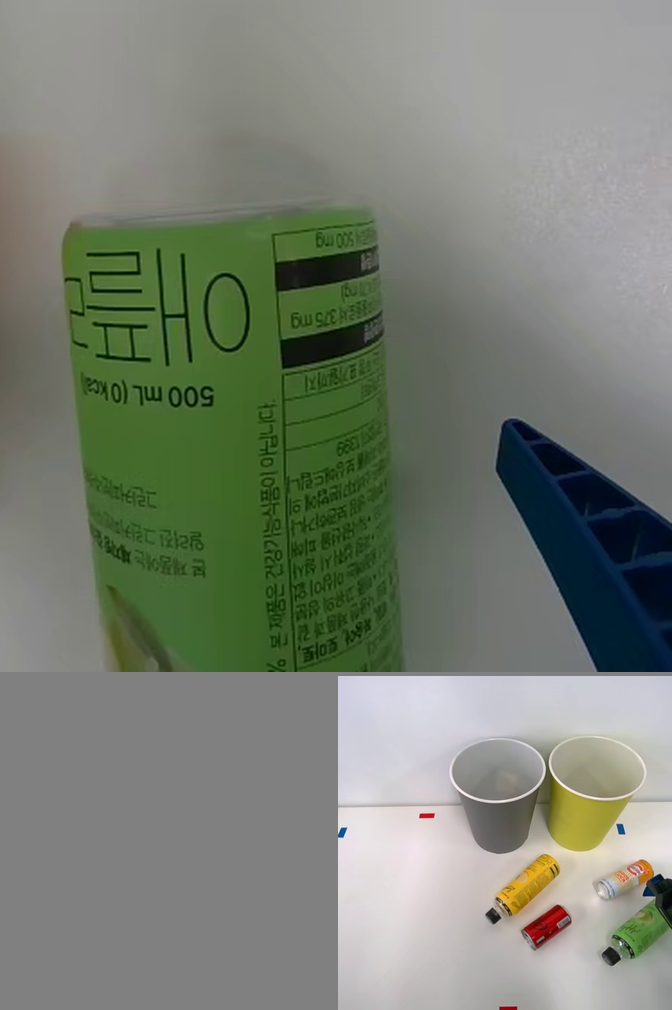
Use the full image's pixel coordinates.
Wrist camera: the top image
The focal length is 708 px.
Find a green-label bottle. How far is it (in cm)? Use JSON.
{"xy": [243, 512], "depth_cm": 11.9}
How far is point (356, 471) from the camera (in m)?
0.126
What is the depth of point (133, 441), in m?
0.122
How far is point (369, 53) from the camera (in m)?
0.167
